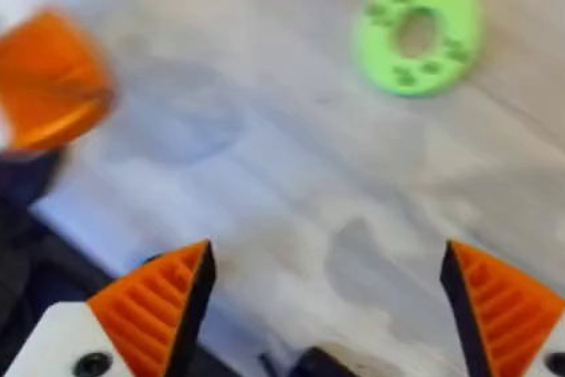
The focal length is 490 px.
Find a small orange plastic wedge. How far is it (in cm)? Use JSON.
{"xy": [40, 67], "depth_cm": 26.1}
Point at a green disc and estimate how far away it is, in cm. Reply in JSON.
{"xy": [417, 75], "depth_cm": 36.1}
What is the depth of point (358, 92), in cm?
39.3
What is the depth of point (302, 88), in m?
0.403
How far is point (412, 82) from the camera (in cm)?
36.6
